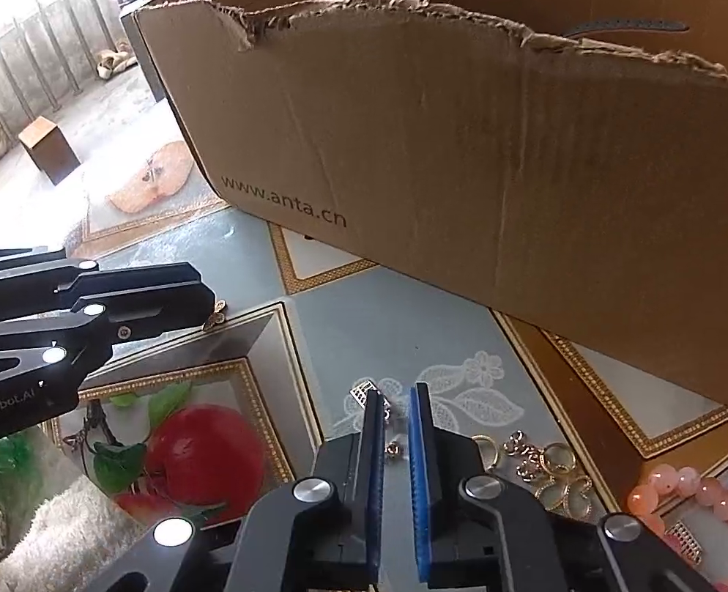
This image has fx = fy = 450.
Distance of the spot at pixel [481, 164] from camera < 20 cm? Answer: yes
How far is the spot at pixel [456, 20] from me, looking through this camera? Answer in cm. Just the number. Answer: 8.3
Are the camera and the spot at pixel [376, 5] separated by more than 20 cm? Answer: no
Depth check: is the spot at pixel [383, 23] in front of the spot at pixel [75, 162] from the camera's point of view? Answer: yes
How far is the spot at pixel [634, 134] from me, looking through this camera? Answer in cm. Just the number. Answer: 7.9
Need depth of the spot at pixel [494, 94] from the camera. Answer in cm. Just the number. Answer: 9.4
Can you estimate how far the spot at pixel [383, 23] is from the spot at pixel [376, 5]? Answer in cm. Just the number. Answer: 0.5
